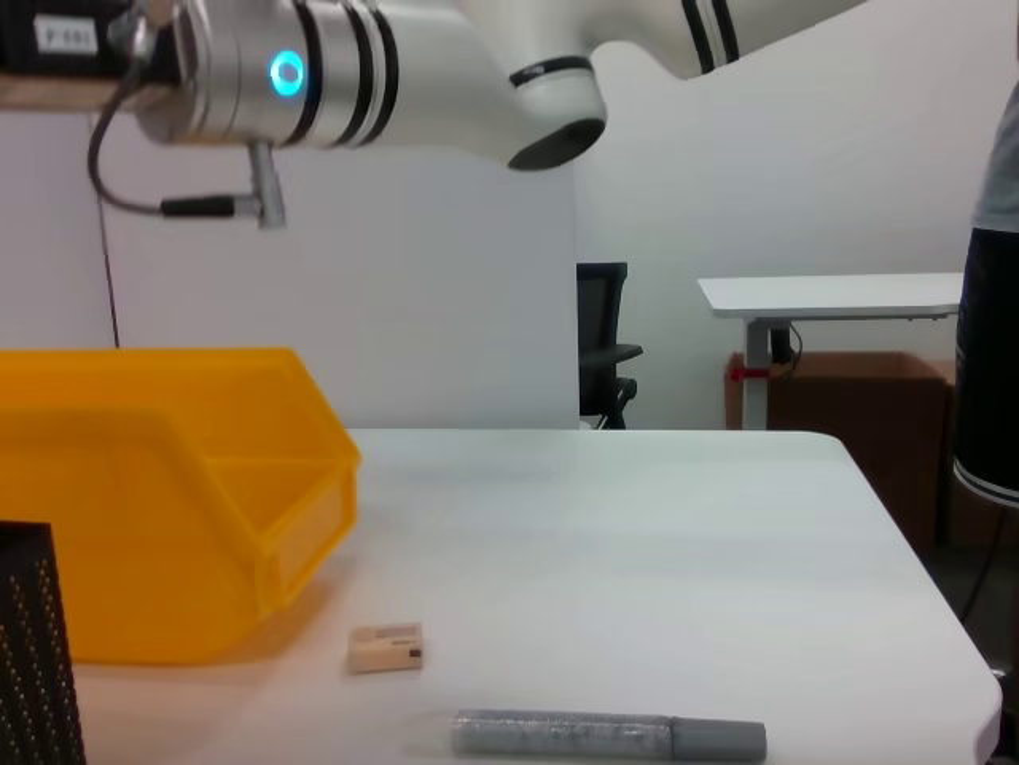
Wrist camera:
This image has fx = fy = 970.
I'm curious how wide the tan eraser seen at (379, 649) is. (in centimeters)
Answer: 1.8cm wide.
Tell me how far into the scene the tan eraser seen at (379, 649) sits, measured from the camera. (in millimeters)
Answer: 413mm, roughly.
